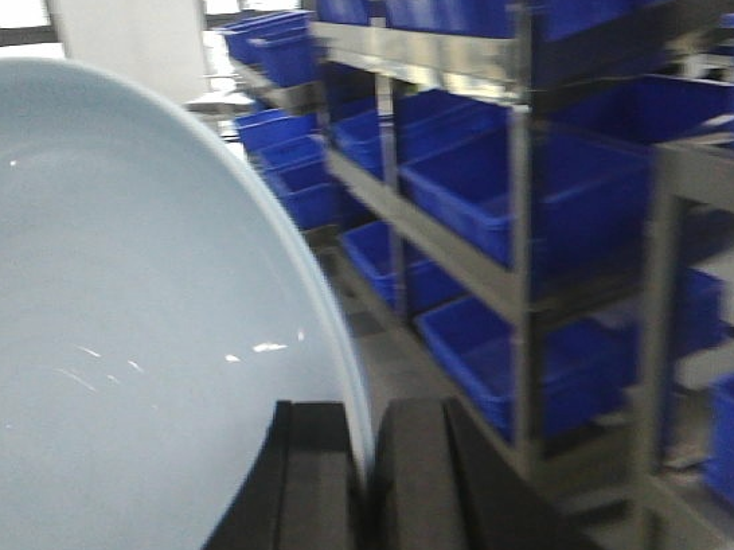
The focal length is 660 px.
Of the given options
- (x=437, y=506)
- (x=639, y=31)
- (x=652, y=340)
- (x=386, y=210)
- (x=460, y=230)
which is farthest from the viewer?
(x=386, y=210)

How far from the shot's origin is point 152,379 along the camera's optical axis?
0.160 m

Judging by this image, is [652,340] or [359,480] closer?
[359,480]

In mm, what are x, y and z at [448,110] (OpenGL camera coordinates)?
(252, 509, -2058)

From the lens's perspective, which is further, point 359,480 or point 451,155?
point 451,155

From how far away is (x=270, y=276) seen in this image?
0.146 metres

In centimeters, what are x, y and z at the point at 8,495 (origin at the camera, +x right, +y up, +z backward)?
(-8.9, -5.5, -16.6)

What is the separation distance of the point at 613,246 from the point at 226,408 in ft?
4.412

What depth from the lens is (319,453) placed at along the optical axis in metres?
0.098

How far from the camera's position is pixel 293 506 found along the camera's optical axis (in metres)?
0.087

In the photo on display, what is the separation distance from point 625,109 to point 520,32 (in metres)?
0.861

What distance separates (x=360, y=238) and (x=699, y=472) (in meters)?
1.495

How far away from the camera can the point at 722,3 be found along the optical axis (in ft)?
4.219

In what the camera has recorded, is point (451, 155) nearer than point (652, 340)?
No

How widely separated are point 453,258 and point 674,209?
0.648m

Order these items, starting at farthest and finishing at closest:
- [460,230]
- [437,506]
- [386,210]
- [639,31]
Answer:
[386,210] → [460,230] → [639,31] → [437,506]

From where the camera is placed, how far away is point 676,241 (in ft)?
3.130

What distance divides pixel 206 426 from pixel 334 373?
43 mm

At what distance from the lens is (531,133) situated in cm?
114.5

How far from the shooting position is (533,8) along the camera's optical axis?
3.522 ft

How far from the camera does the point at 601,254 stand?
54.13 inches

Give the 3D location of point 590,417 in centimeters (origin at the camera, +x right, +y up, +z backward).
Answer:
(52.2, -33.3, -156.7)

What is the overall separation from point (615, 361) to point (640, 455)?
0.504 metres
